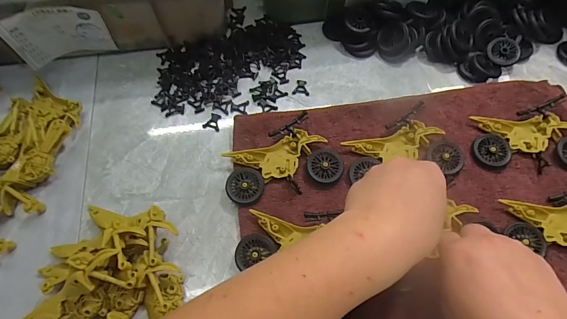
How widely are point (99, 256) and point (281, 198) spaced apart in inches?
6.52

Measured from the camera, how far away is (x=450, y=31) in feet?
1.323

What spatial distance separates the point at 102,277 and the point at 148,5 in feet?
0.935

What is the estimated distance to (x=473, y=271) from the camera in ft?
0.761

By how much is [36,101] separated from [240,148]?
25.1cm

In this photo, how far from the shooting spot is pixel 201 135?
38.1cm

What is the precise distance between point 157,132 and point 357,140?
0.735 ft

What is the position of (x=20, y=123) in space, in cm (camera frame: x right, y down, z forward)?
(-29.1, -3.9, 37.5)

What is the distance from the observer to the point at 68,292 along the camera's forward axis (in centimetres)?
27.7

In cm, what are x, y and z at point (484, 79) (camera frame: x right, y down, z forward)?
(24.6, -9.8, 41.4)

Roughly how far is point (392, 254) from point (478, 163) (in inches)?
8.18

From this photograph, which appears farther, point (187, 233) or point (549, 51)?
point (549, 51)

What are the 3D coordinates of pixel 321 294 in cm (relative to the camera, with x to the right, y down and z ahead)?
(2.2, 7.8, 19.6)

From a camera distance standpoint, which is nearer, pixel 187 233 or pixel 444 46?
pixel 187 233

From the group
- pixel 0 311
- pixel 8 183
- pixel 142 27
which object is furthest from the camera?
pixel 142 27

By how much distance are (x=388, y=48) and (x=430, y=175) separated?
0.741 ft

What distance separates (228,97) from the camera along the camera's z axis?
1.324 ft

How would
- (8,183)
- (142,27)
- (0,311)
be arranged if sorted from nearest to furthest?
(0,311), (8,183), (142,27)

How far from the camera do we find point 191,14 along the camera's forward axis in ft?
1.284

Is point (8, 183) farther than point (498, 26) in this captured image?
No

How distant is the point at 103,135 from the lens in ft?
1.267

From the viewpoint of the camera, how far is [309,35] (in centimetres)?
45.0

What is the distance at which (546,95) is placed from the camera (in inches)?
15.30
